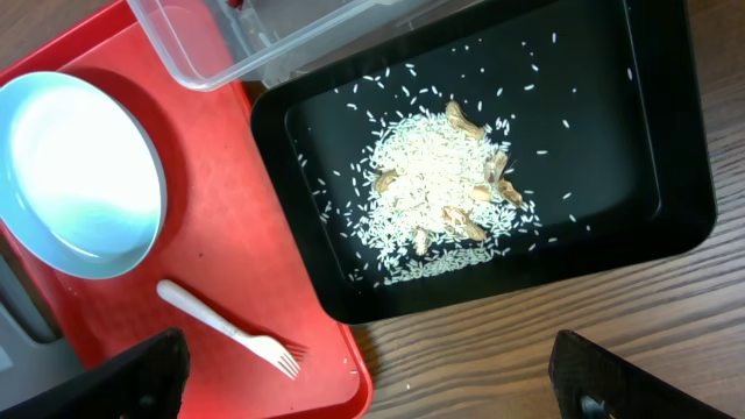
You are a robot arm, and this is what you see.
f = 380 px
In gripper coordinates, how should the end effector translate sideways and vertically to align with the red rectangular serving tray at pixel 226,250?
Left: 13.0 centimeters; down: 10.5 centimeters.
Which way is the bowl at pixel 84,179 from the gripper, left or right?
Left.
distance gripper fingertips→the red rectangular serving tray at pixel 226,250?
About 27.8 centimeters.
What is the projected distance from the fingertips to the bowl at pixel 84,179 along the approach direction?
About 25.2 centimeters.
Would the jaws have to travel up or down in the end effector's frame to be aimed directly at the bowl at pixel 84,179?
Down.
